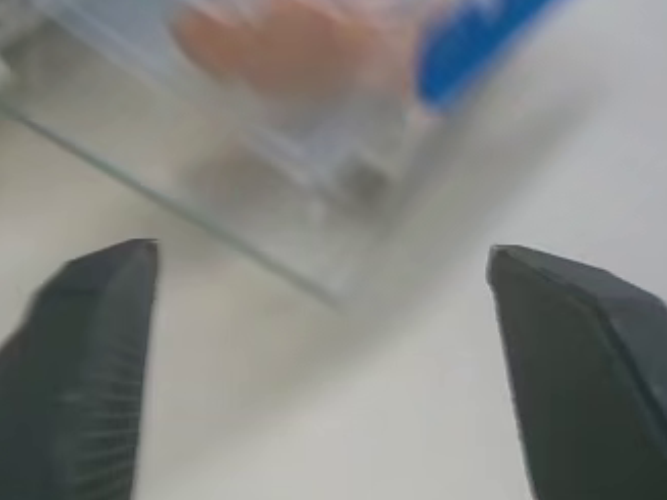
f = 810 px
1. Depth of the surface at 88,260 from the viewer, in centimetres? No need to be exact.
9
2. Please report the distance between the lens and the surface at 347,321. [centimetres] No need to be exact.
22
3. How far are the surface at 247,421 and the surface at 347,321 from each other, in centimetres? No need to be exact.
4
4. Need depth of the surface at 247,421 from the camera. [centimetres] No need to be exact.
20
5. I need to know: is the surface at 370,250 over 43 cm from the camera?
nope
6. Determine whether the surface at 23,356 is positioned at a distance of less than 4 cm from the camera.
nope
